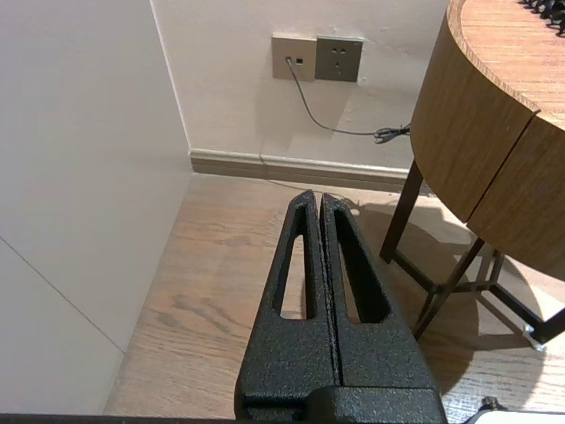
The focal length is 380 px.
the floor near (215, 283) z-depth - 0.84 metres.
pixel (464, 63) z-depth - 0.35 metres.
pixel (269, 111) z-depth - 0.86 metres.
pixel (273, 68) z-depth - 0.77 metres.
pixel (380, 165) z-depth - 0.94 metres.
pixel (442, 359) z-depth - 0.73 metres.
